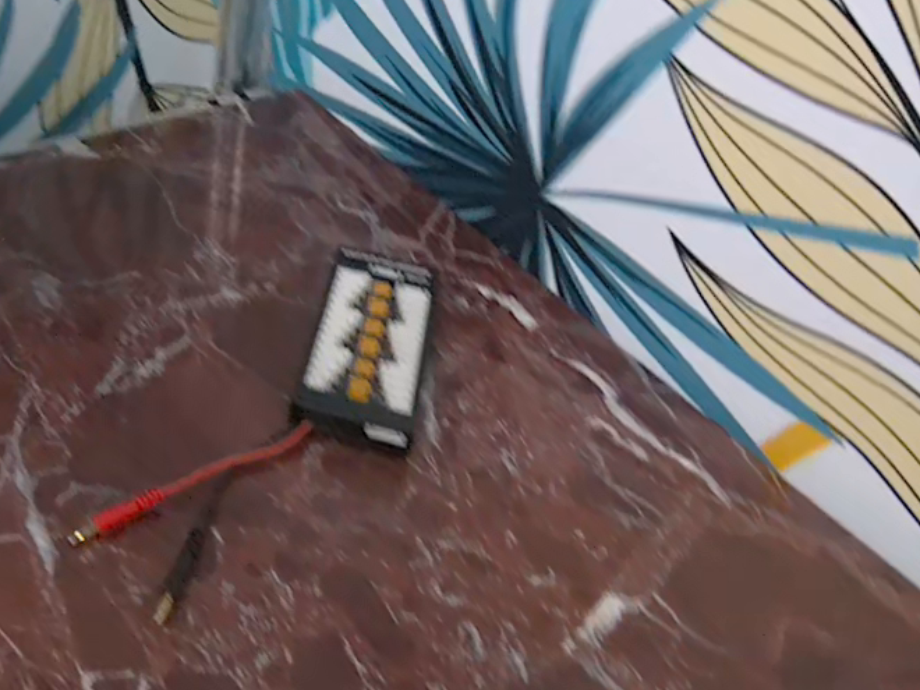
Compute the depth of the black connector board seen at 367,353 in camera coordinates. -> The black connector board seen at 367,353 appears at a camera distance of 53.0 cm.
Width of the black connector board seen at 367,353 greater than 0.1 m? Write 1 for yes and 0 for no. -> 0
